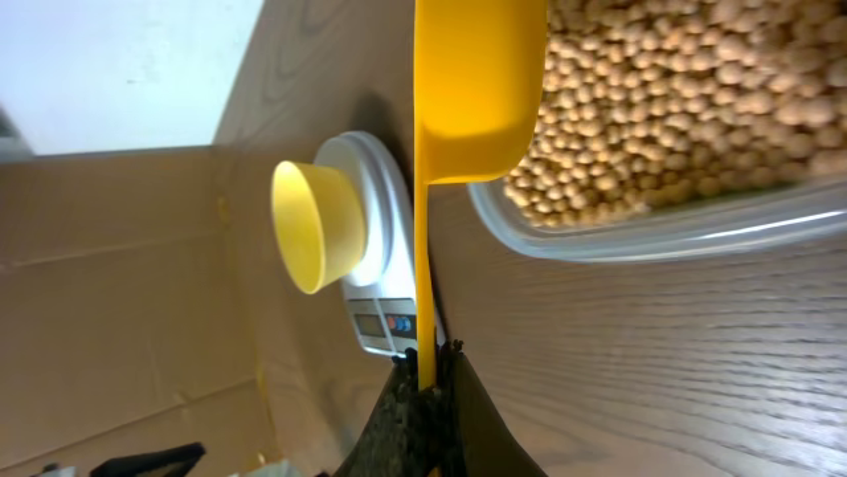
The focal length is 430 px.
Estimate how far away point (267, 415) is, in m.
1.074
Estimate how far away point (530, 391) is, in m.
0.295
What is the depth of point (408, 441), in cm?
6.5
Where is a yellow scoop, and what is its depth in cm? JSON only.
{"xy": [481, 37], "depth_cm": 9.9}
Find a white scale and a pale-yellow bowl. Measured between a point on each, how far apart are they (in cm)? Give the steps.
White scale: pixel (377, 285), depth ≈ 40.4 cm
Pale-yellow bowl: pixel (315, 204), depth ≈ 33.4 cm
Gap across the image ≈ 8.2 cm
Depth gap = 40.4 − 33.4 = 7.0 cm
Total distance = √(gap across the image² + depth gap²) = √(8.2² + 7.0²) = 10.8 cm
